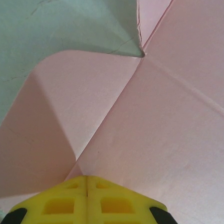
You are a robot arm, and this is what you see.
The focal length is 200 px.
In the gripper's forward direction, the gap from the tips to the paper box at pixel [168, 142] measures 1.0 cm.
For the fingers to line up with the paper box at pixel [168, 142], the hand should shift 3.9 cm to the right.
